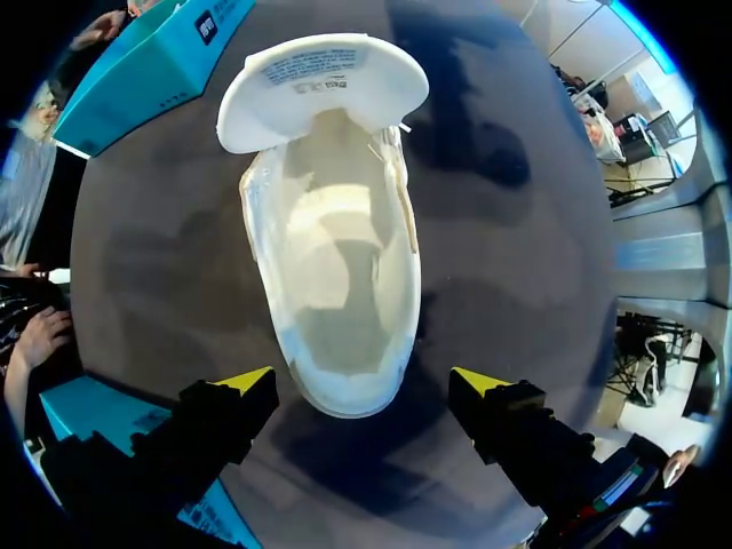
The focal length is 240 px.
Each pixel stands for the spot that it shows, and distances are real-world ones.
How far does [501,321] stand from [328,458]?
234 millimetres

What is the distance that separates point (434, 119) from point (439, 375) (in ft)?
0.885

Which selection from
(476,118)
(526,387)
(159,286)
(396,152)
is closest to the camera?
(526,387)

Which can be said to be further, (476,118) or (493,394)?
(476,118)

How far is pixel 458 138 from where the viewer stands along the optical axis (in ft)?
0.713

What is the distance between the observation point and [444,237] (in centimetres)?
21.5

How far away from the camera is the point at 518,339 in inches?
8.69

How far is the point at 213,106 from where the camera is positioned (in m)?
0.199

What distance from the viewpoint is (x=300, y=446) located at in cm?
20.6

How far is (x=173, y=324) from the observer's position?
0.649 feet

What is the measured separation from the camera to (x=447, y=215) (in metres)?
0.216

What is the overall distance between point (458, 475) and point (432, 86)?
488mm

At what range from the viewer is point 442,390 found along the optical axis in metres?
0.215

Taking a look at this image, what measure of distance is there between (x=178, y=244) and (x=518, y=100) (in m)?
0.480

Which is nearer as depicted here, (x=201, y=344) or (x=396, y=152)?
(x=396, y=152)

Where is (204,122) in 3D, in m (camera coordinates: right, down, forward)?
(-0.195, -0.192, 0.199)

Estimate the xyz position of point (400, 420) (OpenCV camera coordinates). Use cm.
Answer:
(3.7, 14.1, 21.2)
